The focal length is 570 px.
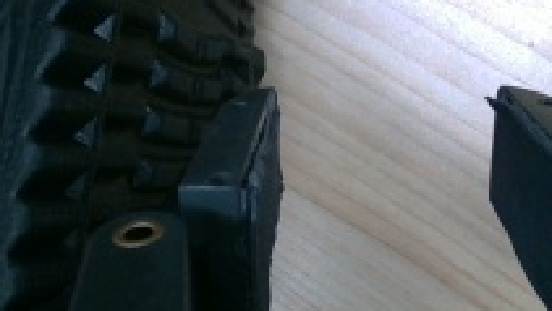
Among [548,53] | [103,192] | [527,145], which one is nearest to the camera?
[527,145]

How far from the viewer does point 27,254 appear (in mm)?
96

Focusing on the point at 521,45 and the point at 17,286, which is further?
the point at 521,45

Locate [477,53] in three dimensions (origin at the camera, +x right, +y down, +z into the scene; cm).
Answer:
(6.2, -3.1, 16.8)

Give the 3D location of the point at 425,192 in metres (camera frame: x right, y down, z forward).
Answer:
(0.044, 0.011, 0.167)

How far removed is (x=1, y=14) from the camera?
9.9 centimetres

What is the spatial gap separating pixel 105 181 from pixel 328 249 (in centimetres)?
8.0

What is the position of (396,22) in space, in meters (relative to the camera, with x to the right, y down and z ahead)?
(0.038, -0.042, 0.173)

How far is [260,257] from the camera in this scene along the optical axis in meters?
0.08

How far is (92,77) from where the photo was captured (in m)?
0.10

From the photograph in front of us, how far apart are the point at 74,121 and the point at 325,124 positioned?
0.09 meters

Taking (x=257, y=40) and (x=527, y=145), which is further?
(x=257, y=40)

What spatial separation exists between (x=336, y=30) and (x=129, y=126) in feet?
0.28

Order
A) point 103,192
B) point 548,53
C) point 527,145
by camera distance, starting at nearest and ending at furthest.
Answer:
point 527,145, point 103,192, point 548,53

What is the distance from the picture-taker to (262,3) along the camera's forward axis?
0.18 meters

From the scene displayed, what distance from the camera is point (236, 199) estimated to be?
0.241 ft

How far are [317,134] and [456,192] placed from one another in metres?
0.04

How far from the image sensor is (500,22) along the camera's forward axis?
0.550ft

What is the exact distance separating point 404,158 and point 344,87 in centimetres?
2.8

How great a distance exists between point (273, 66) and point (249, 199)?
4.33 inches

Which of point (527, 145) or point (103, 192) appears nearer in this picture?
point (527, 145)

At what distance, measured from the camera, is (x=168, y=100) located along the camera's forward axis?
0.12m

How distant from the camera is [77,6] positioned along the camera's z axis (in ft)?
0.32
